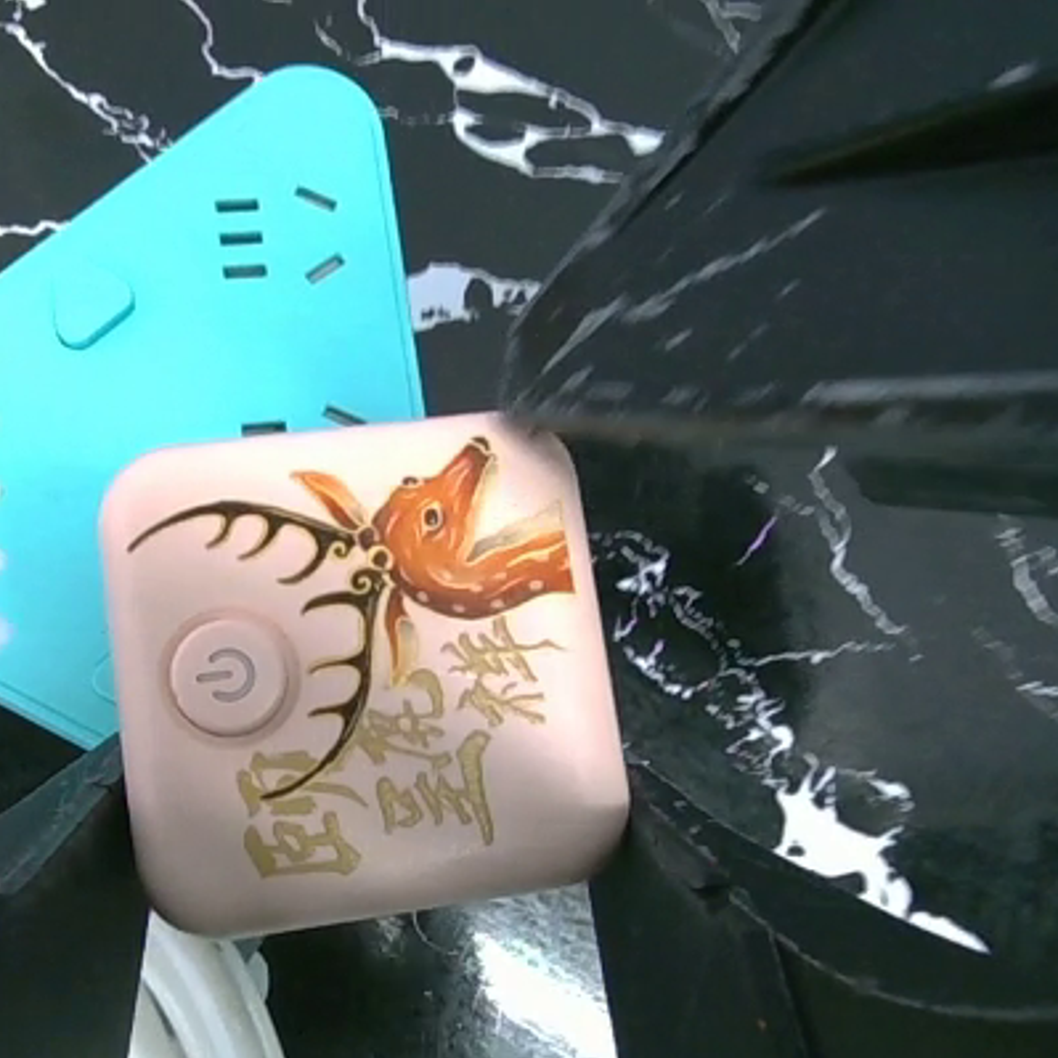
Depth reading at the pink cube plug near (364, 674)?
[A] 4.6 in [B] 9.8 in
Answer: [A]
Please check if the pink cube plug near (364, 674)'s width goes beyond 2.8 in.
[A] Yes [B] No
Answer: [B]
